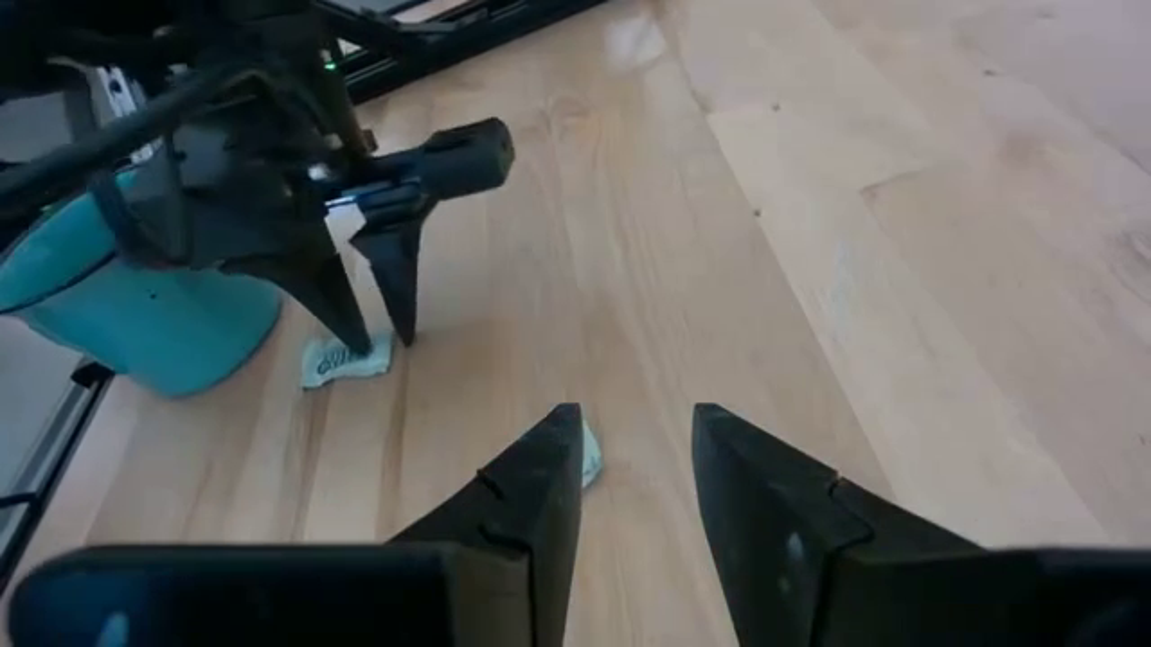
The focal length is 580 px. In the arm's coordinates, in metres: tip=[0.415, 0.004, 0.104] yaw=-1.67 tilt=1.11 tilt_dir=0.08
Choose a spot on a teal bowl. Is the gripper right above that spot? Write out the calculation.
Teal bowl: pixel (126, 306)
Going straight down, the gripper lands at: (728, 595)
Error right in the picture ~ -0.257 m
Error up in the picture ~ 0.136 m
Picture right, in the arm's axes = (cos(yaw), sin(yaw)) = (cos(-1.67), sin(-1.67)) = (-0.099, -0.995)
Picture up, in the arm's axes = (-sin(yaw), cos(yaw)) = (0.995, -0.099)
Move = error right * picture right + error up * picture up = -0.257 * (-0.099, -0.995) + 0.136 * (0.995, -0.099) = (0.161, 0.242) m
Goal = tip + move = (0.415, 0.004) + (0.161, 0.242) = (0.576, 0.246) m
Distance to move = sqrt(0.161**2 + 0.242**2) = 0.291 m
Lined up (within 0.02 m)? 0.291 >= 0.02, so no
